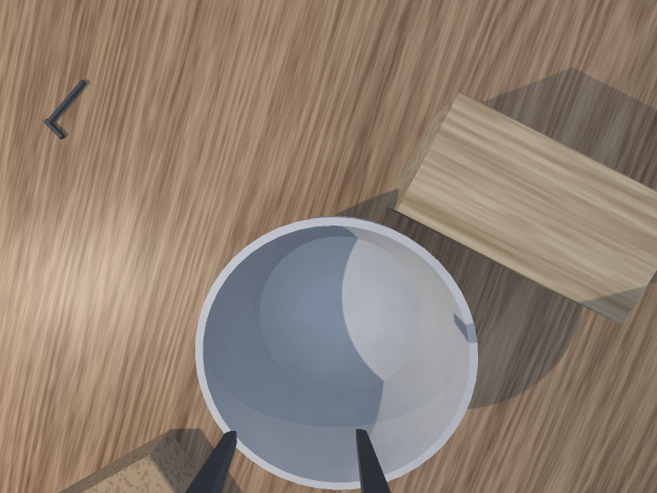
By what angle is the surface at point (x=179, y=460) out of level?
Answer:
roughly 90°
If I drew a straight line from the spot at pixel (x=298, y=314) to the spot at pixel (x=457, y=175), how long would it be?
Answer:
roughly 5 inches
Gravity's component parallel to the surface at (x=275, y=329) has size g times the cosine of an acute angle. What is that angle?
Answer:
roughly 90°
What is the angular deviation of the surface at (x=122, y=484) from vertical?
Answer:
roughly 90°
